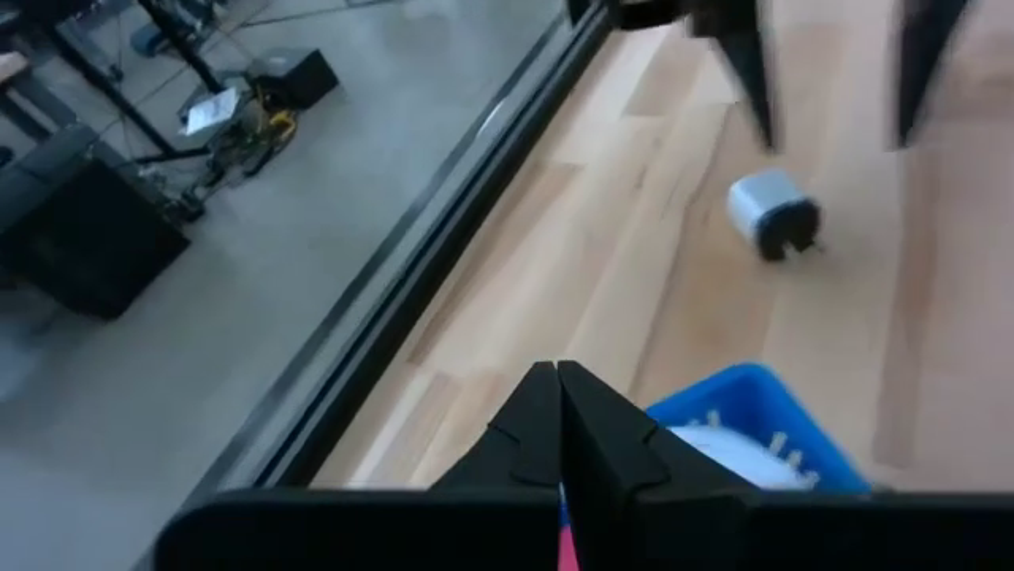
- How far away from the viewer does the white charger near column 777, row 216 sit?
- 22.9 cm
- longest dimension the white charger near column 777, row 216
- 4.4 cm
